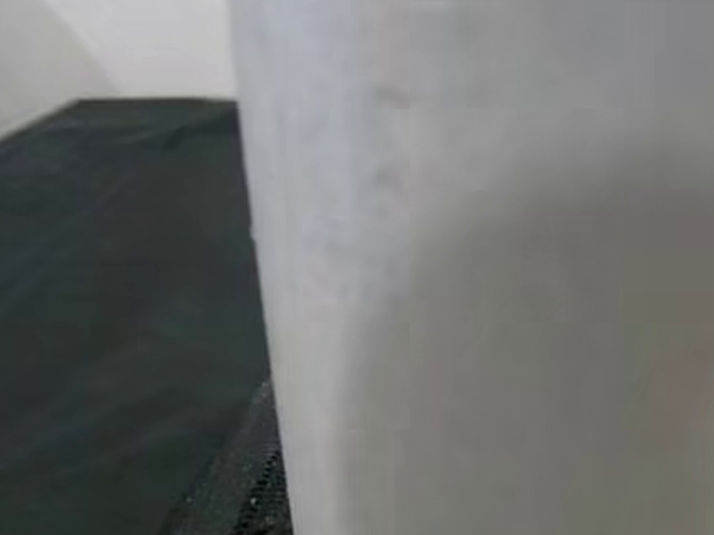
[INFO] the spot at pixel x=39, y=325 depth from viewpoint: 294 mm
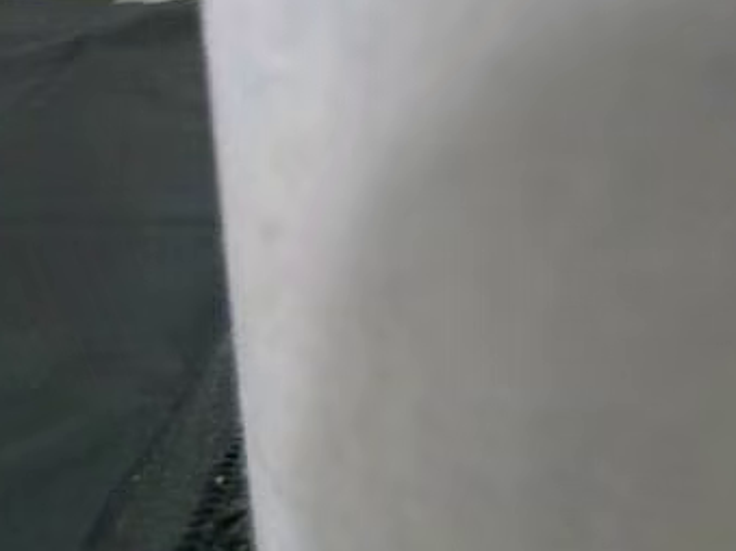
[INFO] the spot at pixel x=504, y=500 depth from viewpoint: 61 mm
